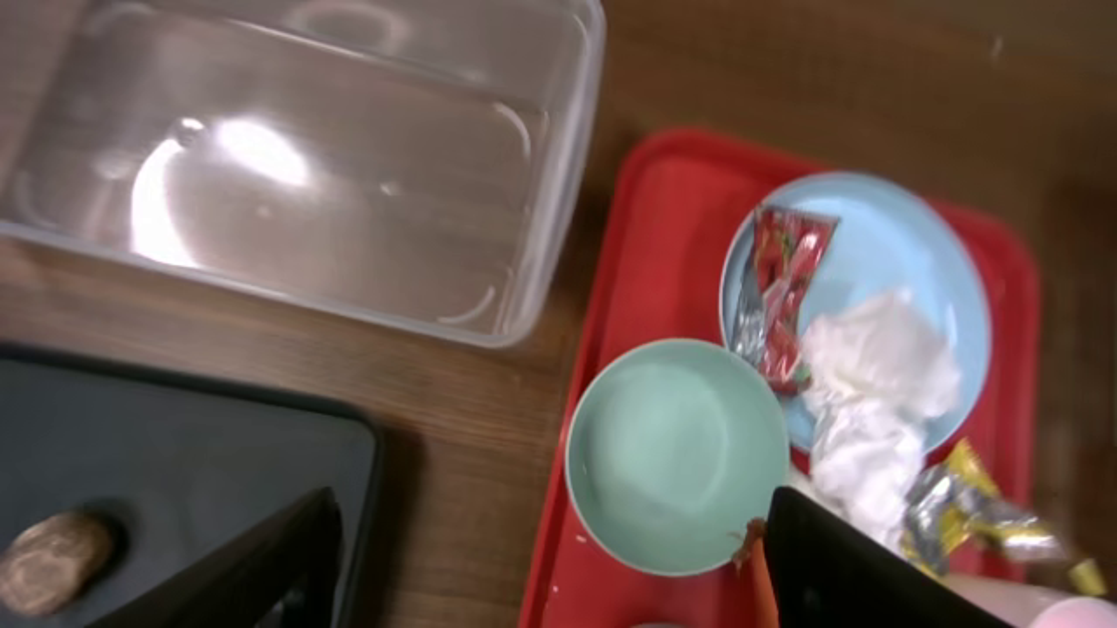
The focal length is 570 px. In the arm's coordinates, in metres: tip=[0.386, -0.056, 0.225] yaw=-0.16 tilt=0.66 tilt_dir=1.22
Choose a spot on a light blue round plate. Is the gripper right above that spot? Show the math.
Light blue round plate: at (676, 442)
Where the gripper would land: (495, 451)
Error right in the picture ≈ 0.106 m
Error up in the picture ≈ 0.007 m
Picture right, in the arm's axes = (cos(yaw), sin(yaw)) = (cos(-0.16), sin(-0.16)) = (0.987, -0.159)
Picture up, in the arm's axes = (-sin(yaw), cos(yaw)) = (0.159, 0.987)
Move = error right * picture right + error up * picture up = 0.106 * (0.987, -0.159) + 0.007 * (0.159, 0.987) = (0.106, -0.010) m
Goal = tip + move = (0.386, -0.056) + (0.106, -0.010) = (0.492, -0.066) m
Distance to move = sqrt(0.106^2 + (-0.010)^2) = 0.106 m
Lined up (within 0.02 m)? 0.106 >= 0.02, so no
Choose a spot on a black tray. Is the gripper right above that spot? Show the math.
Black tray: at (177, 452)
Where the gripper would land: (495, 451)
Error right in the picture ≈ -0.169 m
Error up in the picture ≈ -0.002 m
Picture right, in the arm's axes = (cos(yaw), sin(yaw)) = (cos(-0.16), sin(-0.16)) = (0.987, -0.159)
Picture up, in the arm's axes = (-sin(yaw), cos(yaw)) = (0.159, 0.987)
Move = error right * picture right + error up * picture up = -0.169 * (0.987, -0.159) + (-0.002) * (0.159, 0.987) = (-0.167, 0.025) m
Goal = tip + move = (0.386, -0.056) + (-0.167, 0.025) = (0.219, -0.031) m
Distance to move = sqrt((-0.167)^2 + 0.025^2) = 0.169 m
Lined up (within 0.02 m)? 0.169 >= 0.02, so no
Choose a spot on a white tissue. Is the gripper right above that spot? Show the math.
White tissue: at (885, 375)
Where the gripper would land: (495, 451)
Error right in the picture ≈ 0.213 m
Error up in the picture ≈ 0.044 m
Picture right, in the arm's axes = (cos(yaw), sin(yaw)) = (cos(-0.16), sin(-0.16)) = (0.987, -0.159)
Picture up, in the arm's axes = (-sin(yaw), cos(yaw)) = (0.159, 0.987)
Move = error right * picture right + error up * picture up = 0.213 * (0.987, -0.159) + 0.044 * (0.159, 0.987) = (0.217, 0.010) m
Goal = tip + move = (0.386, -0.056) + (0.217, 0.010) = (0.603, -0.046) m
Distance to move = sqrt(0.217^2 + 0.010^2) = 0.217 m
Lined up (within 0.02 m)? 0.217 >= 0.02, so no
